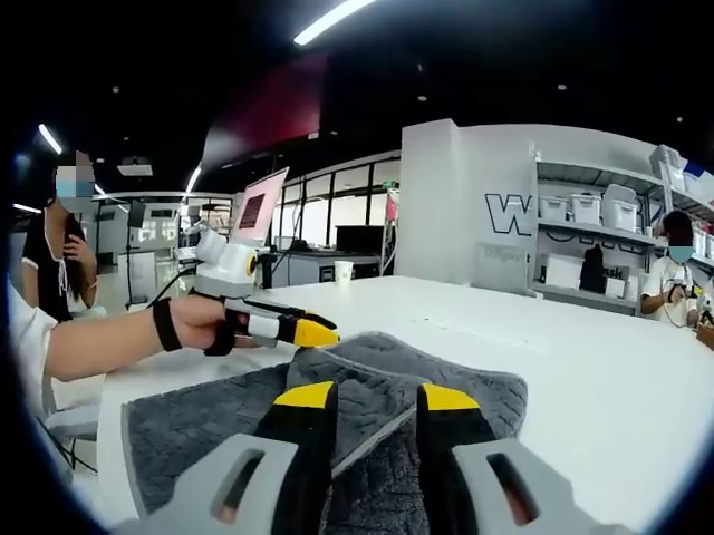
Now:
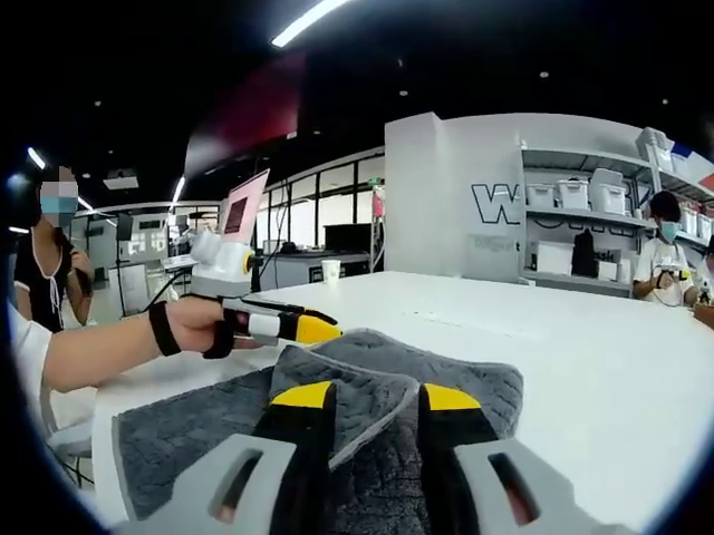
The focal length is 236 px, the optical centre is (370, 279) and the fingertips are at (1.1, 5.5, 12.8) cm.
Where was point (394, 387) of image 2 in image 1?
[409, 388]
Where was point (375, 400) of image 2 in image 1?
[390, 399]
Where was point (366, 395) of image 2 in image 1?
[380, 394]
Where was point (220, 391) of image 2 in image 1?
[234, 385]
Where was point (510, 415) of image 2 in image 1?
[514, 421]
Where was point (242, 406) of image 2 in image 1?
[256, 402]
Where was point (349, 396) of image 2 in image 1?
[365, 395]
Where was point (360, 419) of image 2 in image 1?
[377, 417]
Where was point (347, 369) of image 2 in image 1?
[362, 370]
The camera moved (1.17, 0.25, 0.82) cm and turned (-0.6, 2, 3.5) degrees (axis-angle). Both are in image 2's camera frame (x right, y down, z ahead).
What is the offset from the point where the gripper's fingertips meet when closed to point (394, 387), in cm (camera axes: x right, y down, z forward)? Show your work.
In image 1: (409, 388)
Lens distortion: too large to triangulate
Estimated depth ~ 16.4 cm
Right of the camera ~ 1.8 cm
Down from the camera ~ 8.2 cm
From the fingertips = (right, down, depth) - fingertips = (1.8, 8.2, 16.4) - (1.1, 5.5, 12.8) = (0.7, 2.7, 3.6) cm
Is that point where the fingertips would close? no
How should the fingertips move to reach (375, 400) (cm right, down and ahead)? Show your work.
In image 1: (390, 399)
Lens distortion: too large to triangulate
Estimated depth ~ 15.5 cm
Right of the camera ~ 0.4 cm
Down from the camera ~ 8.9 cm
From the fingertips = (right, down, depth) - fingertips = (0.4, 8.9, 15.5) - (1.1, 5.5, 12.8) = (-0.7, 3.4, 2.7) cm
Is that point where the fingertips would close? no
